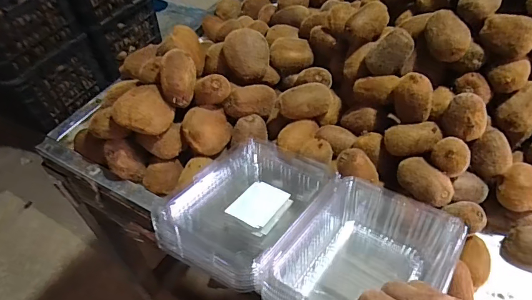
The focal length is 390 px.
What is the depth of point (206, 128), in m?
0.470
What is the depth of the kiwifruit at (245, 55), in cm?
54.4
